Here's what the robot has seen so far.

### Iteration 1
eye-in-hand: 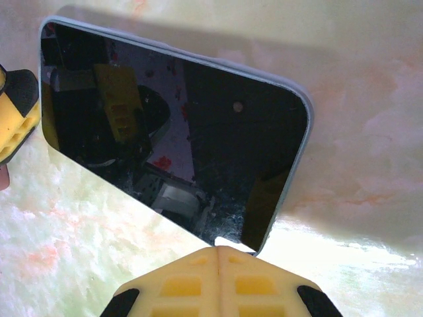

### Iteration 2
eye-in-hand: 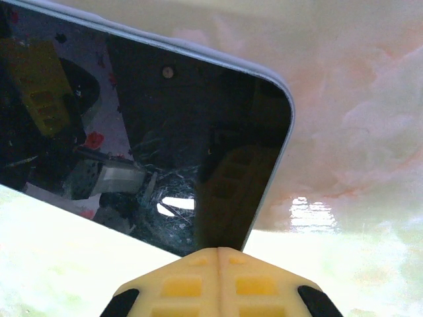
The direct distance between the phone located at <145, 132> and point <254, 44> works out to 2 inches.
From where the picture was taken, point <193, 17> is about 3 inches away.
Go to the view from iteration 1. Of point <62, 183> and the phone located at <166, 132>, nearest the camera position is the phone located at <166, 132>.
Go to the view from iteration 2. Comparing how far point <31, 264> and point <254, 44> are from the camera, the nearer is point <254, 44>.
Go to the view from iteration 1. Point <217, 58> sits 4 inches from the camera.
